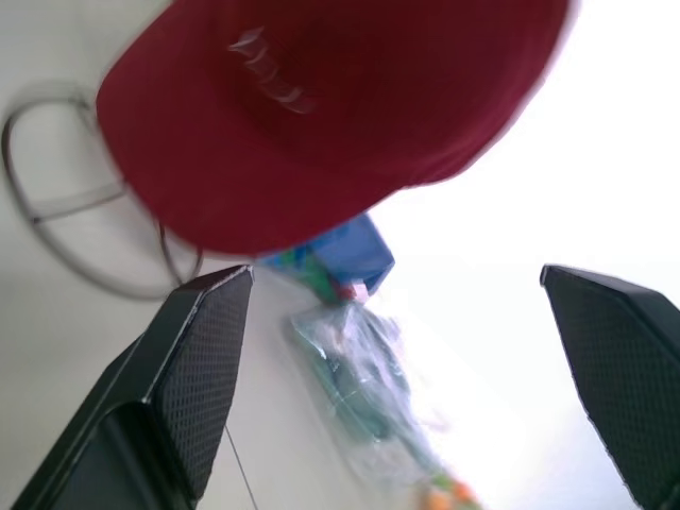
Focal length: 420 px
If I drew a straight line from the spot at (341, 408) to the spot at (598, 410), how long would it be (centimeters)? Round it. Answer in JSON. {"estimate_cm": 37}
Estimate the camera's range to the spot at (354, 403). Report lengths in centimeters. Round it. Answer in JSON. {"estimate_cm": 43}
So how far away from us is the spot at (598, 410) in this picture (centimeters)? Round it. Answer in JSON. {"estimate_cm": 8}
